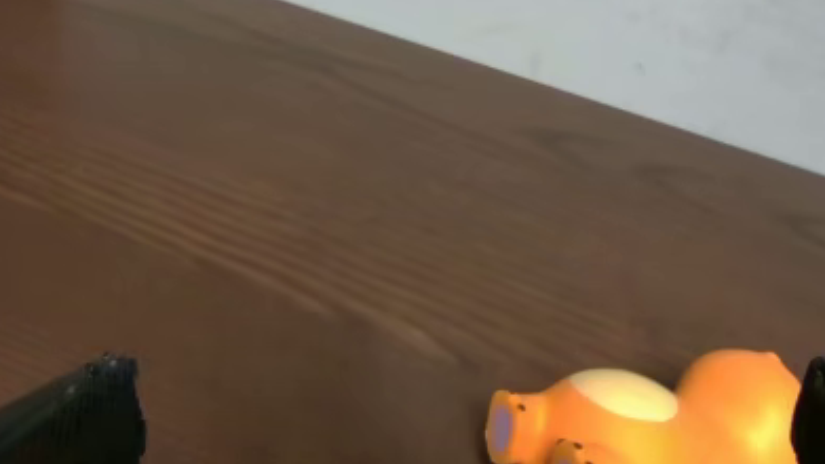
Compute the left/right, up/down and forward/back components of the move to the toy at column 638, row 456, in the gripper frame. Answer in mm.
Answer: 58 to the right, 109 down and 81 forward
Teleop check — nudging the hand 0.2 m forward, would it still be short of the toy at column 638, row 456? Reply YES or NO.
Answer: NO.
